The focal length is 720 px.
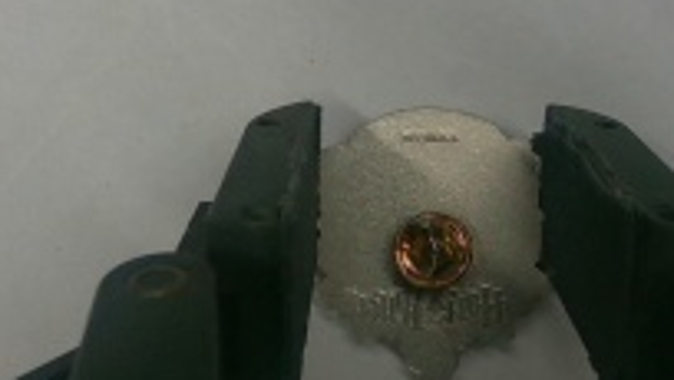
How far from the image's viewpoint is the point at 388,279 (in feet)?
0.342

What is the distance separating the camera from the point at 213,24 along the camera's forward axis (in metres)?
0.133

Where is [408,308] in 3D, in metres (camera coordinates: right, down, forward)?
(0.010, 0.017, 0.104)

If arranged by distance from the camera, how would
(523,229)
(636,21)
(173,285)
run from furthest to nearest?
(636,21)
(523,229)
(173,285)

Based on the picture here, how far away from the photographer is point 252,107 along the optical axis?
0.434ft

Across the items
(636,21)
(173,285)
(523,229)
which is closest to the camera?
(173,285)

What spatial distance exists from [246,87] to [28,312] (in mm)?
56

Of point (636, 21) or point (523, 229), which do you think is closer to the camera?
point (523, 229)

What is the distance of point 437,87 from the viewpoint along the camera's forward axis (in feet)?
0.428

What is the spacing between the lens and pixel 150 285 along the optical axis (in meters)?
0.072

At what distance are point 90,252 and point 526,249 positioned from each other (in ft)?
0.255

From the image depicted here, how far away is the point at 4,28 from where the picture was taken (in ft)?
0.443

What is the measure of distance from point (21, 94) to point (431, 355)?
88mm

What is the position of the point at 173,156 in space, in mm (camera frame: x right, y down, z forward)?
(-30, -6, 133)

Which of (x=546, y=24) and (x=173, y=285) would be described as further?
(x=546, y=24)

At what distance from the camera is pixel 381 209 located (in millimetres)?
105

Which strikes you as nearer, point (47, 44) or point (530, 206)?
point (530, 206)

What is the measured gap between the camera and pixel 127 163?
5.25 inches

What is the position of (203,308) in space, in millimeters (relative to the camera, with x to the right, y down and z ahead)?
(-12, 11, 68)

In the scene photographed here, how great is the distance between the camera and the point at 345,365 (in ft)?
0.358

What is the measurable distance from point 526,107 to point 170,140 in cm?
6.6

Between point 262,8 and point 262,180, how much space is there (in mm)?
60

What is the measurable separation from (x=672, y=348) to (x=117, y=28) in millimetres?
107
